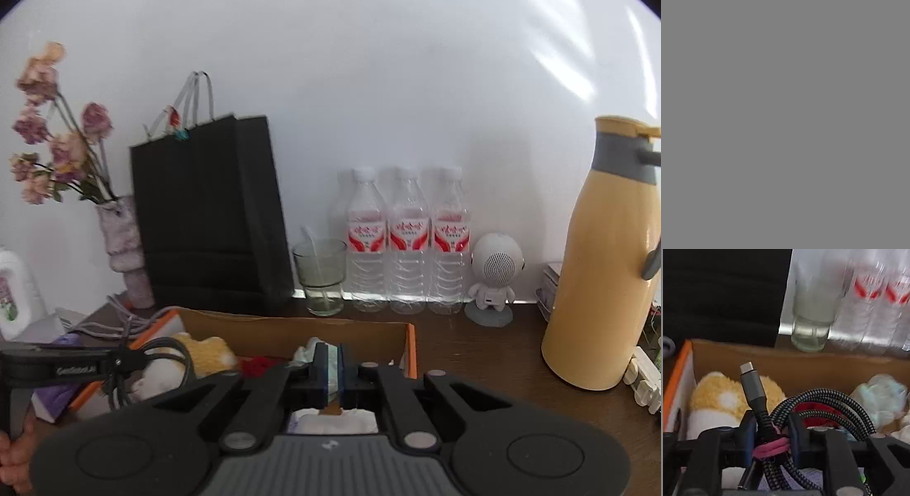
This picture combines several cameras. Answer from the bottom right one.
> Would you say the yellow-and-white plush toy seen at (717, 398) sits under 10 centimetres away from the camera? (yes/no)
No.
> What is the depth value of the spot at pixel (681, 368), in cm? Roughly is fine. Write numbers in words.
Twenty-four centimetres.
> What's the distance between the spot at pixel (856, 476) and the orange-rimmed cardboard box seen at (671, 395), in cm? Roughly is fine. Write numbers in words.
Nineteen centimetres.
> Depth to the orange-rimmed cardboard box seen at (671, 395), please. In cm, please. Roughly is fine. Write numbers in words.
Twenty-one centimetres.
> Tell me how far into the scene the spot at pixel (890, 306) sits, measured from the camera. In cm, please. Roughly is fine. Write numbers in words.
Forty-three centimetres.
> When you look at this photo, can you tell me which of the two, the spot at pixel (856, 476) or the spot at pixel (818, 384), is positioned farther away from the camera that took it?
The spot at pixel (818, 384).
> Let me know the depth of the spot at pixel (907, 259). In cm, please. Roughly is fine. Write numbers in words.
Forty-one centimetres.
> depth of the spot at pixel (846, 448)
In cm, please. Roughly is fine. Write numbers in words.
Nine centimetres.
